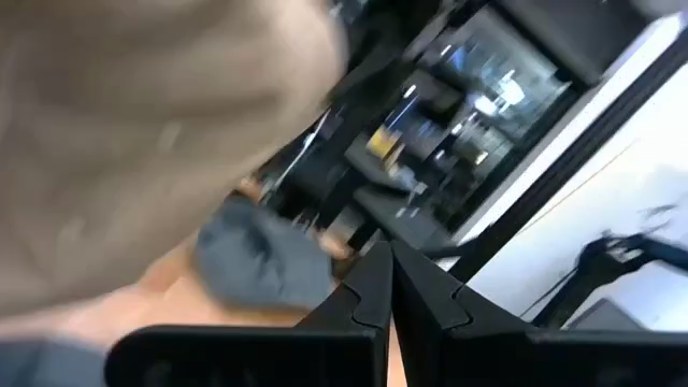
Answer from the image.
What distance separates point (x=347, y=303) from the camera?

0.066 meters

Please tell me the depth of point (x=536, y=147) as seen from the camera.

3.507 meters

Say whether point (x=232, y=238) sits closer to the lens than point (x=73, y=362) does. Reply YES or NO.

NO

